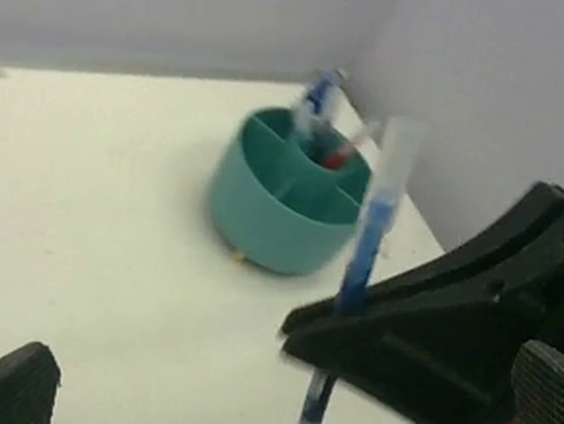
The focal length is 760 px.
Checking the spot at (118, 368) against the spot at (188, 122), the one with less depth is the spot at (118, 368).
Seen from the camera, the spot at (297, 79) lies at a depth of 1021 millimeters.
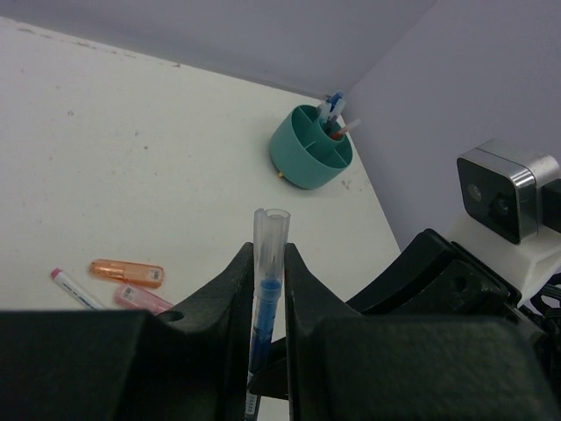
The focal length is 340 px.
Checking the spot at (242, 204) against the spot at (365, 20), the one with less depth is the spot at (242, 204).
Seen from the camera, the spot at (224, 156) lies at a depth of 609 millimeters.
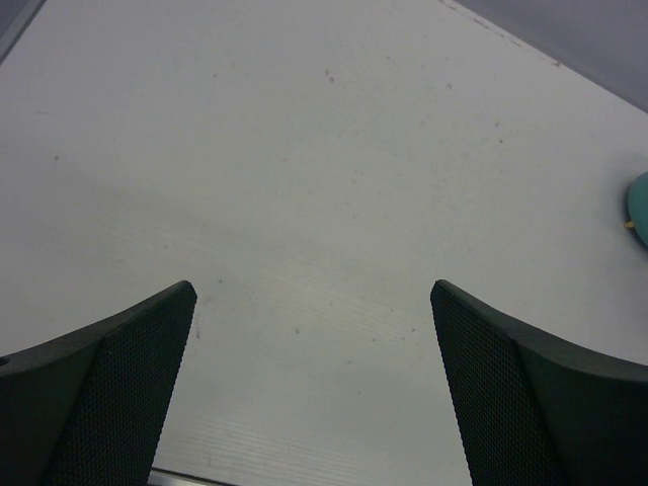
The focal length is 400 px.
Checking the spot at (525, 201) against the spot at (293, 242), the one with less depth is the spot at (293, 242).
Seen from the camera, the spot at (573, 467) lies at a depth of 70 millimeters.
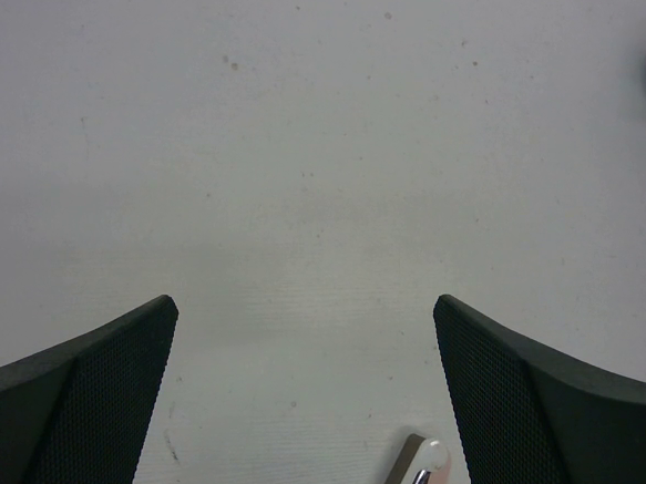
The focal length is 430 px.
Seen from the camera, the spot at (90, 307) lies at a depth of 332 millimeters.
